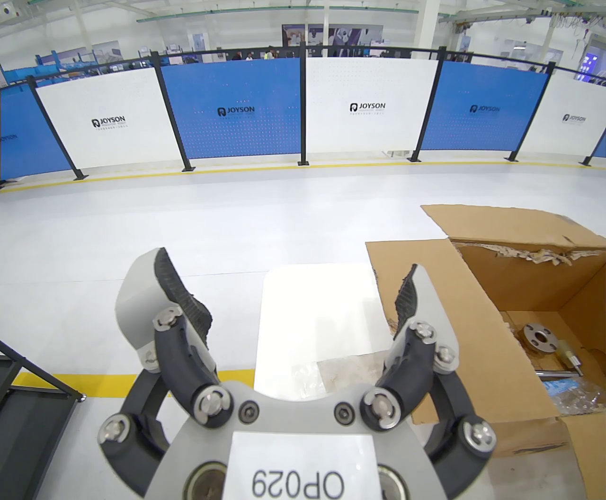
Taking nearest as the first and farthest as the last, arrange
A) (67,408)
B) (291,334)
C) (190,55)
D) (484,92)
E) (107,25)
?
(291,334) < (67,408) < (190,55) < (484,92) < (107,25)

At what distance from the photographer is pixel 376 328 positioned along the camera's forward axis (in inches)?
15.57

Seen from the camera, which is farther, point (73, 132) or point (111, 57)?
point (111, 57)

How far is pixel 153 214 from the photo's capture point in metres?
1.945

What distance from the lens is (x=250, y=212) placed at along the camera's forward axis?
1.934 metres

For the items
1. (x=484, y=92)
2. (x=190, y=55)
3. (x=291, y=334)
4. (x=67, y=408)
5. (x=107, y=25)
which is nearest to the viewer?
(x=291, y=334)

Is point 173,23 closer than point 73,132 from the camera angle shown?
No

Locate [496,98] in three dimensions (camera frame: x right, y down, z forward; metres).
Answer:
(2.377, -1.857, 2.435)

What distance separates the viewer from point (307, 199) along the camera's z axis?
2.093 meters

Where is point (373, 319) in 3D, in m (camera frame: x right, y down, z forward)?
(0.145, 0.115, 0.410)

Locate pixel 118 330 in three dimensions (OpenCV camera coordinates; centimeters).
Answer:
(-90.5, 38.2, 112.3)

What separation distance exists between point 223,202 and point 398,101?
7.354 feet

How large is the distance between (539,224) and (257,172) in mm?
2580

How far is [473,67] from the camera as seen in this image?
224.3 centimetres

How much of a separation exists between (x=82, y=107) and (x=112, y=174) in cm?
74.1

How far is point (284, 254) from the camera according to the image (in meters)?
1.518

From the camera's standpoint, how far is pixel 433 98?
8.017 ft

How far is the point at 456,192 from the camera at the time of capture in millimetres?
2223

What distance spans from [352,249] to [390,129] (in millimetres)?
1982

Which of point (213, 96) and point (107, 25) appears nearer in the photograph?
point (213, 96)

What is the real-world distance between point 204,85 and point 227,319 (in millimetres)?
2424

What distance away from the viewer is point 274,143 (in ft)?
8.755

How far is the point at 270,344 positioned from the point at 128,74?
122.23 inches
